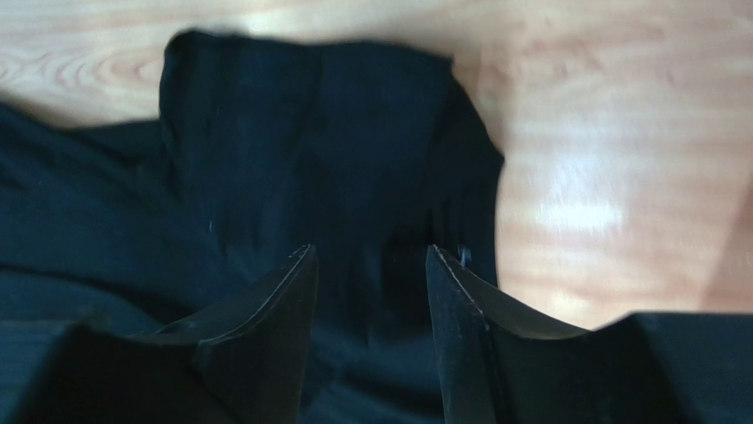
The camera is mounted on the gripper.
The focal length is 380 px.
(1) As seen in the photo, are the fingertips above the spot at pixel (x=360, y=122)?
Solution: no
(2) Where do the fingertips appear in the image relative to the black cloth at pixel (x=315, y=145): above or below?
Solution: below
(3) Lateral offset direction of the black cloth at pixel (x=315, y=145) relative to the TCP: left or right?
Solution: left
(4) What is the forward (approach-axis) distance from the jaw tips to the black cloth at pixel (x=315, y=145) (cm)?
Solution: 7.5 cm
